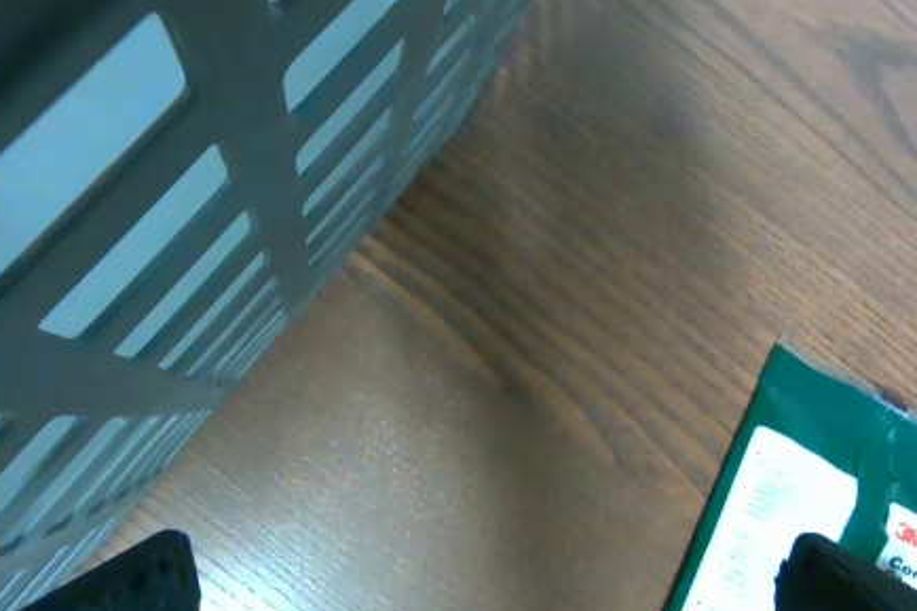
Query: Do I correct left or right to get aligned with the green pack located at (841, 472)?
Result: right
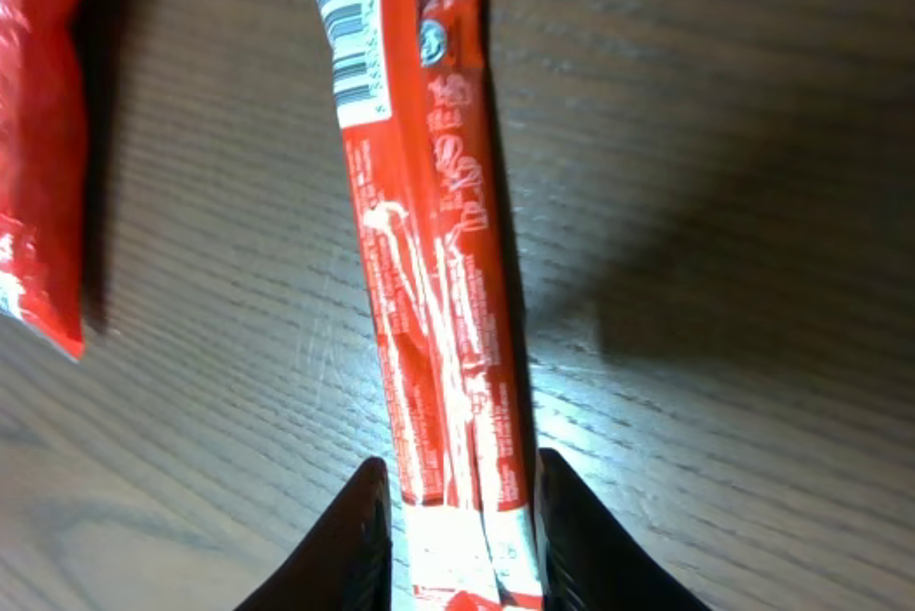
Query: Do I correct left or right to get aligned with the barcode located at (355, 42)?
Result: left
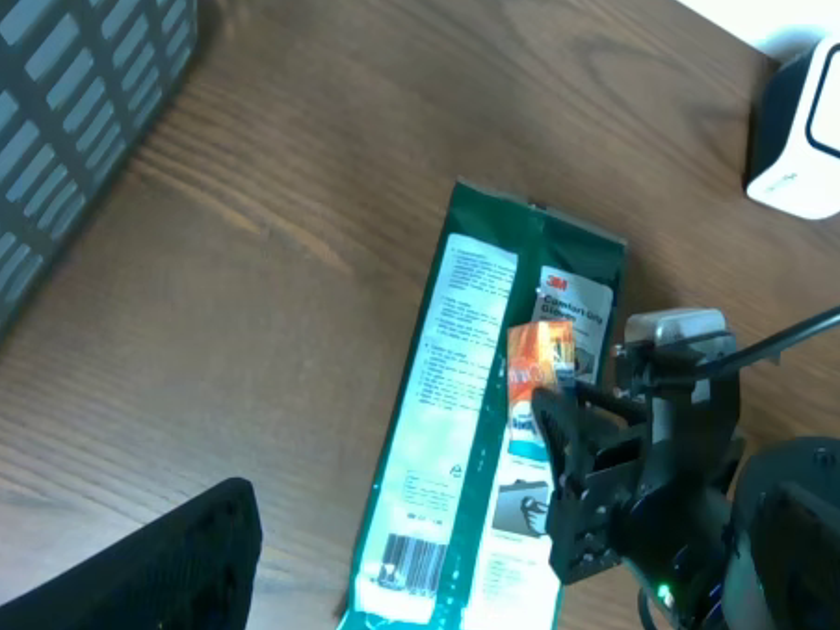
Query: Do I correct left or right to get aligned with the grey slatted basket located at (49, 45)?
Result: left
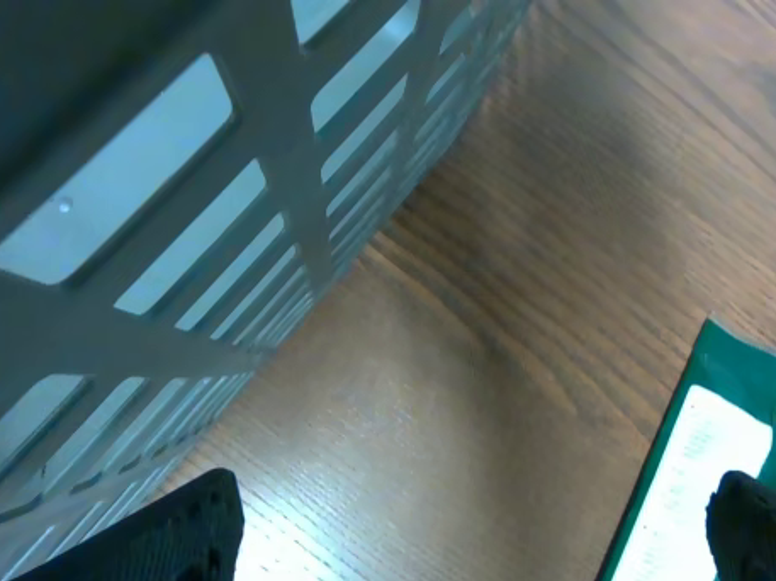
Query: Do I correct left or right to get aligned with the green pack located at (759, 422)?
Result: right
